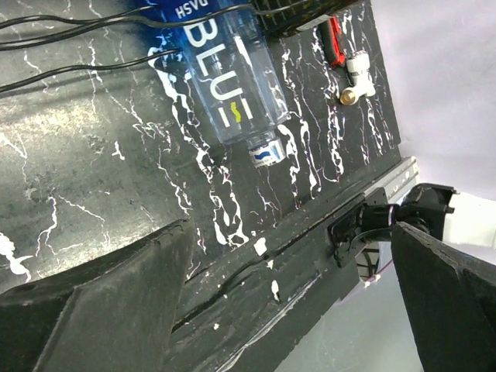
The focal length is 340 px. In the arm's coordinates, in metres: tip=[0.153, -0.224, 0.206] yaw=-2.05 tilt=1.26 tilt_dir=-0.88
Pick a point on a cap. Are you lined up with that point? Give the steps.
Cap: at (266, 154)
Where the gripper would land if lowered vertically: (111, 240)
Error right in the image: about 0.109 m
Error up in the image: about 0.085 m
Image right, in the arm's axes = (cos(yaw), sin(yaw)) = (cos(-2.05), sin(-2.05)) = (-0.461, -0.887)
Image up, in the arm's axes = (-sin(yaw), cos(yaw)) = (0.887, -0.461)
Move = error right * image right + error up * image up = 0.109 * (-0.461, -0.887) + 0.085 * (0.887, -0.461) = (0.025, -0.136) m
Target = tip + move = (0.153, -0.224) + (0.025, -0.136) = (0.178, -0.360) m
Length of the move = sqrt(0.025^2 + (-0.136)^2) = 0.138 m
Lined up (within 0.02 m)? 0.138 >= 0.02, so no
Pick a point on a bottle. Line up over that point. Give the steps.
Bottle: at (221, 42)
Where the gripper would land if lowered vertically: (111, 240)
Error right in the image: about 0.039 m
Error up in the image: about 0.164 m
Image right, in the arm's axes = (cos(yaw), sin(yaw)) = (cos(-2.05), sin(-2.05)) = (-0.461, -0.887)
Image up, in the arm's axes = (-sin(yaw), cos(yaw)) = (0.887, -0.461)
Move = error right * image right + error up * image up = 0.039 * (-0.461, -0.887) + 0.164 * (0.887, -0.461) = (0.127, -0.110) m
Target = tip + move = (0.153, -0.224) + (0.127, -0.110) = (0.280, -0.334) m
Length of the move = sqrt(0.127^2 + (-0.110)^2) = 0.168 m
Lined up before moving (within 0.02 m)? 0.168 >= 0.02, so no
